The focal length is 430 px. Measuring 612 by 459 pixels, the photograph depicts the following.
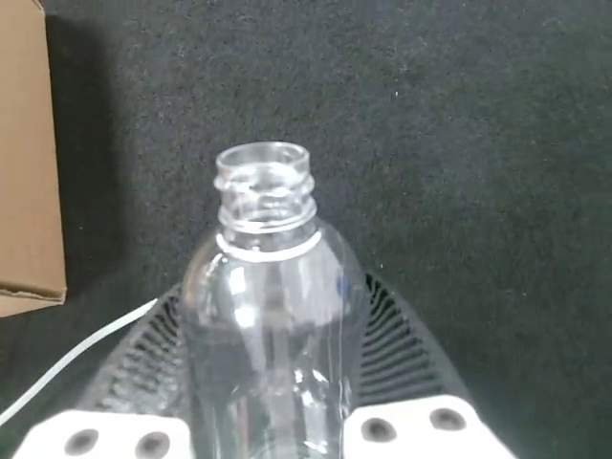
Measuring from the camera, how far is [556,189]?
0.176 meters

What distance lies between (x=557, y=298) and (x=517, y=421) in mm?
48

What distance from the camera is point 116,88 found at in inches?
8.01

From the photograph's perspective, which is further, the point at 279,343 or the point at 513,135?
the point at 513,135

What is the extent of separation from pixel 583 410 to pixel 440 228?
0.270 feet

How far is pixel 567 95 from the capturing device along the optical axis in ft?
0.606

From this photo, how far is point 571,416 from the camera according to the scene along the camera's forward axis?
0.510 feet

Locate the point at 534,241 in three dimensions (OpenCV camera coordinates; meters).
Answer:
(0.093, 0.006, 0.172)

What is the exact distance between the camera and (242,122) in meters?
0.194

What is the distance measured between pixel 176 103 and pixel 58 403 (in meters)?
0.134

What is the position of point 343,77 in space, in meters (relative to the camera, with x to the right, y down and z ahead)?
(0.020, -0.066, 0.196)

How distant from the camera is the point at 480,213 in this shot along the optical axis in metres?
0.176

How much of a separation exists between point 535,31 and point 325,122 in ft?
0.333

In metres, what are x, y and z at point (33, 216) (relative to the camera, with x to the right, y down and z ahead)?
(-0.102, -0.003, 0.167)

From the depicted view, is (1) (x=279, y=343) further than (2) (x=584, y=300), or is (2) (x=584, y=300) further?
(2) (x=584, y=300)

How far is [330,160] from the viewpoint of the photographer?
0.612 feet

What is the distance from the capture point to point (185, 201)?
0.611 feet

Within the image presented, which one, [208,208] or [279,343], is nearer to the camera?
[279,343]

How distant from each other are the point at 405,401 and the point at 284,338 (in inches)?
1.37

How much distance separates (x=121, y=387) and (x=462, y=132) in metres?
0.161

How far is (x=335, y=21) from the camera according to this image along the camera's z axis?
204mm
